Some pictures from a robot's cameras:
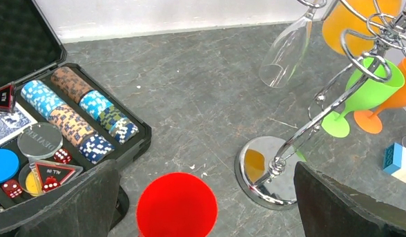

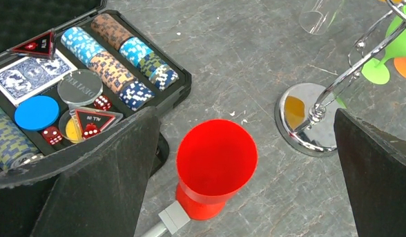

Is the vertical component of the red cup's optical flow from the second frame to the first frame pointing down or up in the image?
down
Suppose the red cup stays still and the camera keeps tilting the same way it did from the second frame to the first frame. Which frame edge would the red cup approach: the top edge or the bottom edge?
the bottom edge
